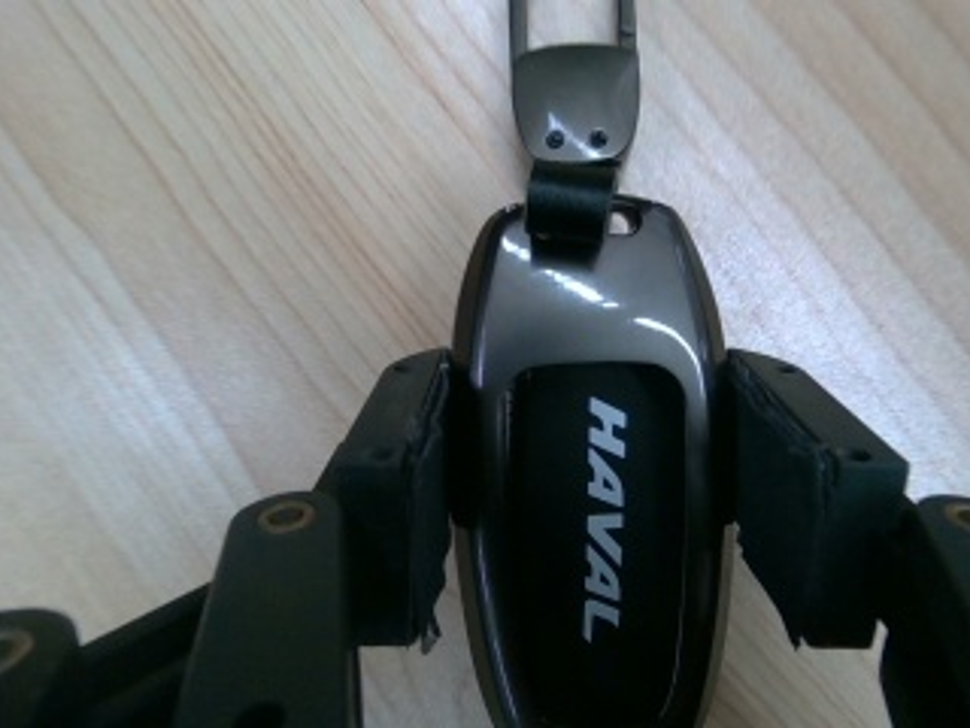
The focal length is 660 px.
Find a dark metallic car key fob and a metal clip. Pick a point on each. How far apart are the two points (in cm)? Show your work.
Dark metallic car key fob: at (589, 350), depth: about 8.2 cm
Metal clip: at (574, 83), depth: about 8.7 cm
Offset across the image: about 3.6 cm
Depth offset = 8.7 - 8.2 = 0.5 cm
Total distance = sqrt(offset across the image^2 + depth offset^2) = sqrt(3.6^2 + 0.5^2) = 3.6 cm
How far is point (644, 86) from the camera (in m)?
0.12
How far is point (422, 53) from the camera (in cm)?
11.9
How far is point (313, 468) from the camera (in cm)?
11.9
